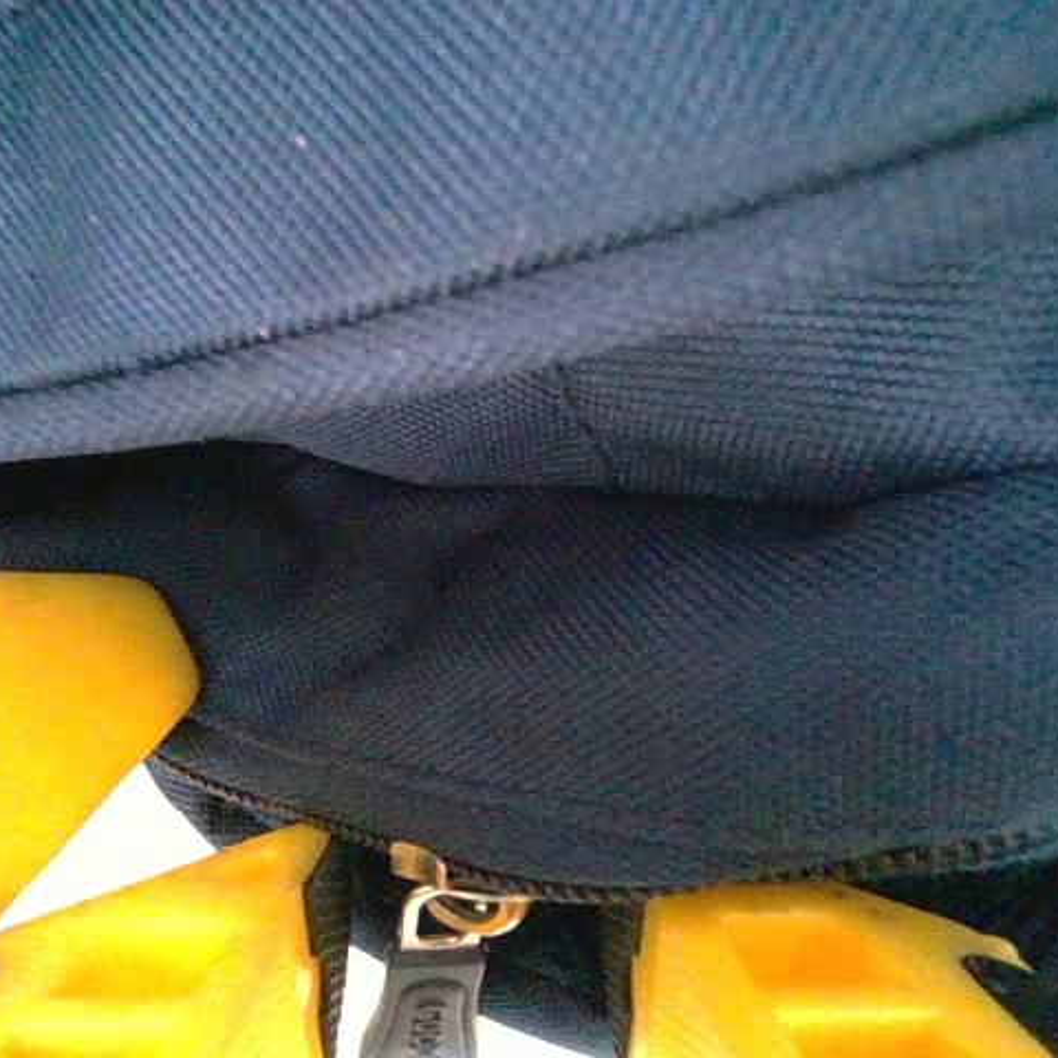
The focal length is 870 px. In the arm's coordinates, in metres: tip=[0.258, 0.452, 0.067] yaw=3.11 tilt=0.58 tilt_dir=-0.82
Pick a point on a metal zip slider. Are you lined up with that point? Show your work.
Metal zip slider: at (424, 1019)
Where the gripper would land: (477, 866)
Error right in the picture ≈ -0.001 m
Error up in the picture ≈ -0.011 m
Picture right, in the arm's axes = (cos(yaw), sin(yaw)) = (cos(3.11), sin(3.11)) = (-1.000, 0.032)
Picture up, in the arm's axes = (-sin(yaw), cos(yaw)) = (-0.032, -1.000)
Move = error right × picture right + error up × picture up = -0.001 × (-1.000, 0.032) + (-0.011) × (-0.032, -1.000) = (0.001, 0.011) m
New position = tip + move = (0.258, 0.452) + (0.001, 0.011) = (0.259, 0.463) m
Distance to move = √(0.001² + 0.011²) = 0.011 m
Lined up (within 0.02 m)? 0.011 < 0.02, so yes
